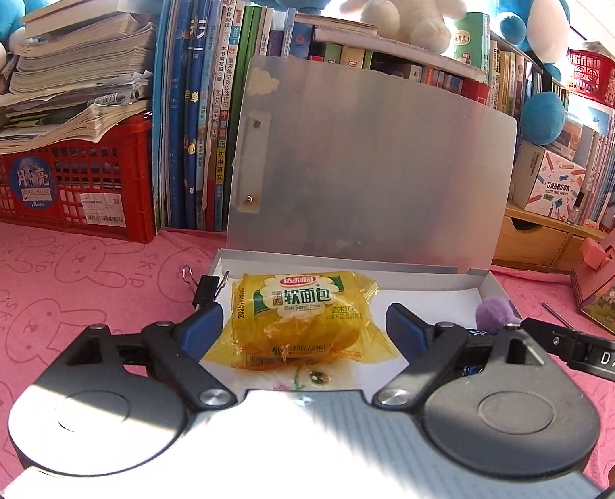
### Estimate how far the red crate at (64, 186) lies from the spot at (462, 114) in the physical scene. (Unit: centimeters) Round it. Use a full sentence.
Measured point to point, the spot at (462, 114) and the red crate at (64, 186) are 46 cm apart.

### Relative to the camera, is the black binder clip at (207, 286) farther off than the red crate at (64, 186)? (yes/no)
no

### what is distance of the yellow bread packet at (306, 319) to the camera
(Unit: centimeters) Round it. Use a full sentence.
The camera sees the yellow bread packet at (306, 319) at a depth of 15 cm.

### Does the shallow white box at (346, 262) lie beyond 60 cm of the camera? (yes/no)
no

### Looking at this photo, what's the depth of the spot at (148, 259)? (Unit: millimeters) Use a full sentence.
Relative to the camera, the spot at (148, 259) sits at a depth of 282 mm.

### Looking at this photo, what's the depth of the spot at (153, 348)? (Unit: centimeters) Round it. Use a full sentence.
From the viewpoint of this photo, the spot at (153, 348) is 8 cm away.

